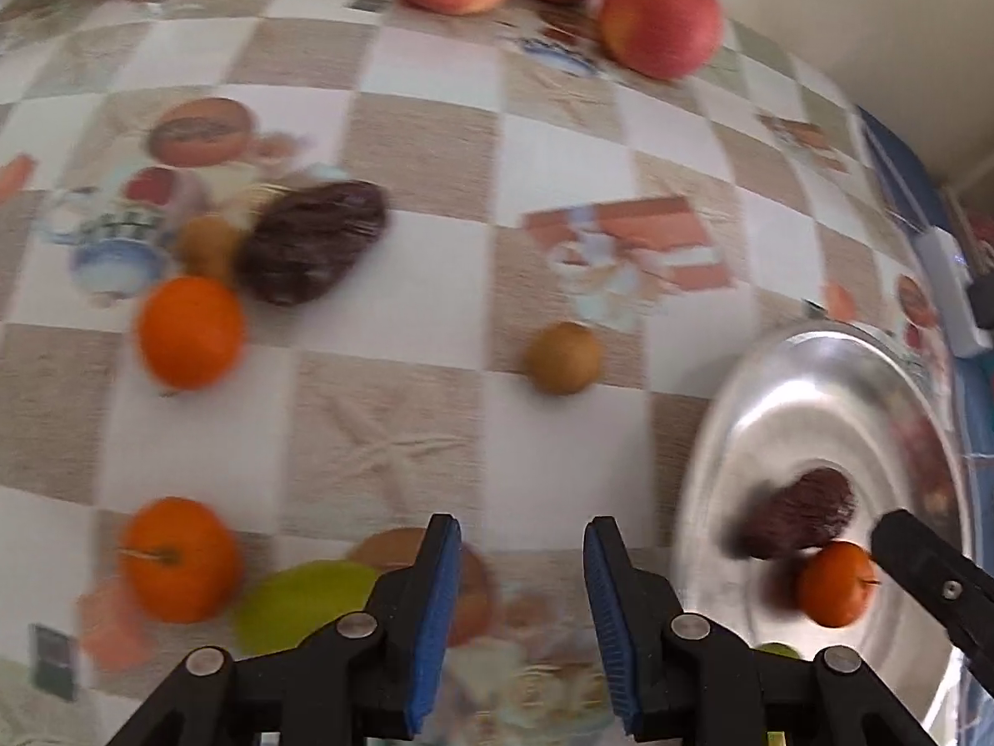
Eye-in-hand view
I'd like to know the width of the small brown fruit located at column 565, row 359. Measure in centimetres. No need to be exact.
3
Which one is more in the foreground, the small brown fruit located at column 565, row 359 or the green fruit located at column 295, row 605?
green fruit
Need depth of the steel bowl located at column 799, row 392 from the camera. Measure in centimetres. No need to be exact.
22
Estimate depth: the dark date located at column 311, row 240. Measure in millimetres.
139
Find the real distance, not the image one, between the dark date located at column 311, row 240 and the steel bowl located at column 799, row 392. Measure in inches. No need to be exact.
8
